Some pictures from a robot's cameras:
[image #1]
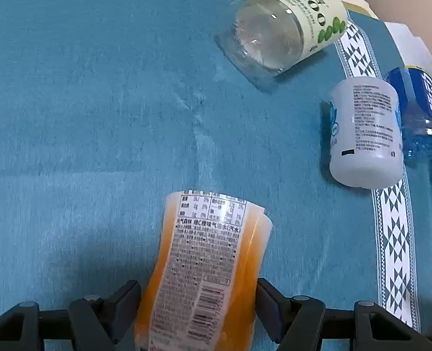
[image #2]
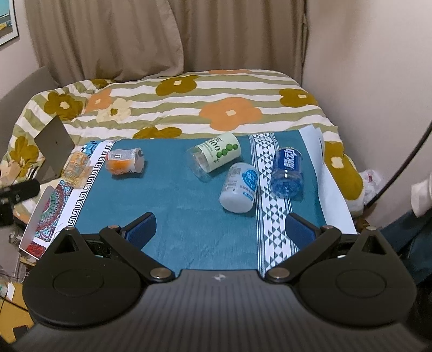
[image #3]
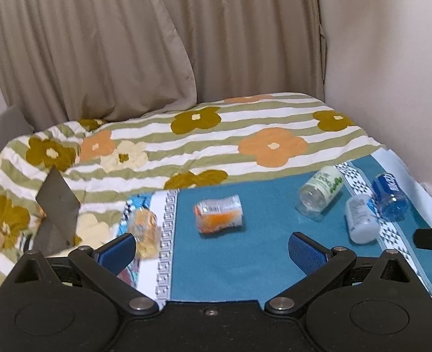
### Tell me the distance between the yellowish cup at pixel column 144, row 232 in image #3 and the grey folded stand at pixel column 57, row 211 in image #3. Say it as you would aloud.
Forty-eight centimetres.

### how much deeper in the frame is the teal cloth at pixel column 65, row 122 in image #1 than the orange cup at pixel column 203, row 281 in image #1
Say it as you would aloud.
Five centimetres.

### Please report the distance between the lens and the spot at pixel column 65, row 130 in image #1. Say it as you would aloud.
Seventeen centimetres.

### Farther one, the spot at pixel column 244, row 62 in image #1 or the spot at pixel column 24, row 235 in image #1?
The spot at pixel column 244, row 62 in image #1.

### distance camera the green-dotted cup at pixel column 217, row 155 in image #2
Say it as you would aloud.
Forty-one centimetres.

